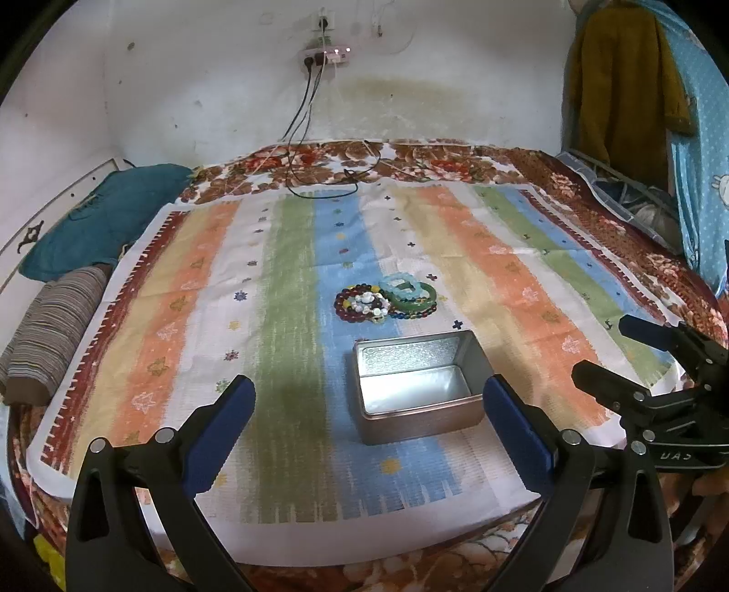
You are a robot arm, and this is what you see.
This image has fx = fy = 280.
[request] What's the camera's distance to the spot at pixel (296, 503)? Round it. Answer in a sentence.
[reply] That's 8 inches.
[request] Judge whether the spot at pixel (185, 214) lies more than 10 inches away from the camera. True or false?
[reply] true
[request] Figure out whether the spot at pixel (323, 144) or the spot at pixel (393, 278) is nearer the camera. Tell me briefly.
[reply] The spot at pixel (393, 278), I think.
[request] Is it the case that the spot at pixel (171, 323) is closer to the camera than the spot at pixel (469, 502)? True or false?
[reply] false
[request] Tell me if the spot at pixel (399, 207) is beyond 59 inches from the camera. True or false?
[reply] false
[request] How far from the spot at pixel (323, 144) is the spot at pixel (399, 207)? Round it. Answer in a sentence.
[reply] I'd say 20 inches.
